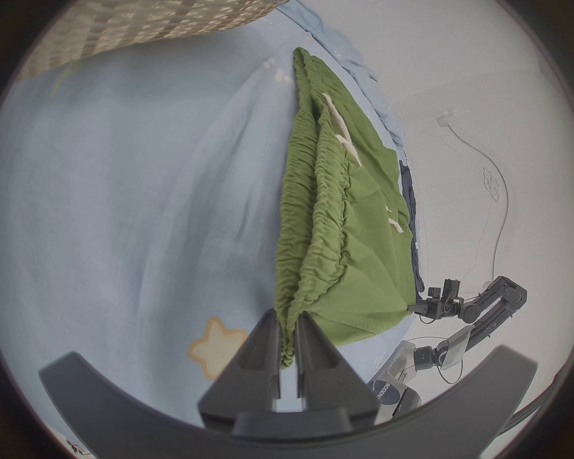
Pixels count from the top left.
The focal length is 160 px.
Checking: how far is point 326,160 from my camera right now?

It's 9.5 cm away.

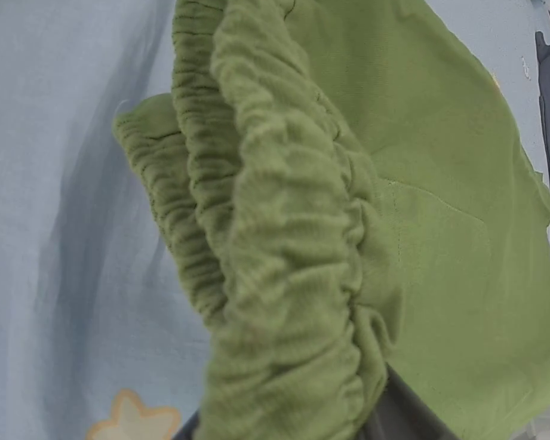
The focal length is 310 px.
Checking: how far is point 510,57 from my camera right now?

It's 33.8 cm away.

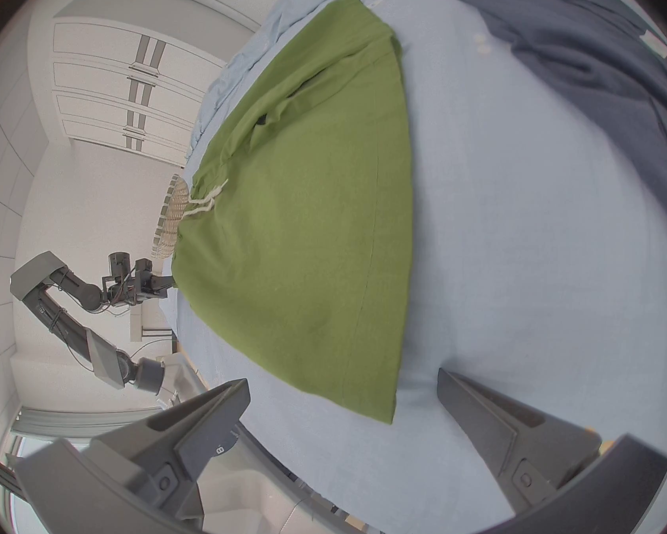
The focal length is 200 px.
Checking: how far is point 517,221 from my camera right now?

It's 6.5 cm away.

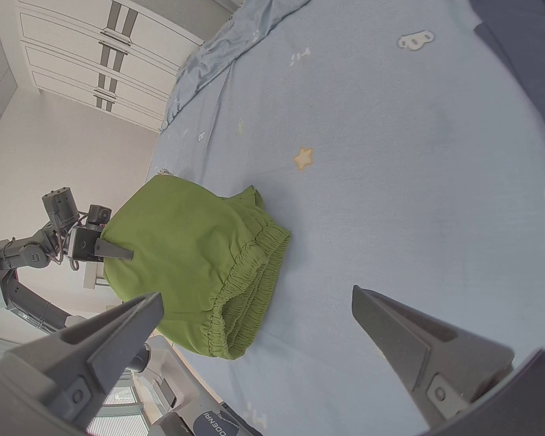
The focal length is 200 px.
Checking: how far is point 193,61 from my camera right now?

It's 75.3 cm away.

